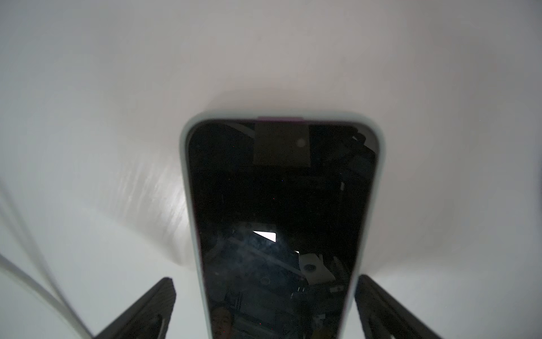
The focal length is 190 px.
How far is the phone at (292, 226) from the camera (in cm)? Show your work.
True size ≈ 8.5 cm
Opposite edges: (190, 226), (366, 226)
Apparent size = 366 - 190 = 176 px
Distance from the camera = focal length × true size / apparent size = 190 × 8.5 / 176 = 9.2 cm
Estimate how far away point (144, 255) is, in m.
0.11
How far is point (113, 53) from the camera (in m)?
0.07
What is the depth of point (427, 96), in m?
0.07
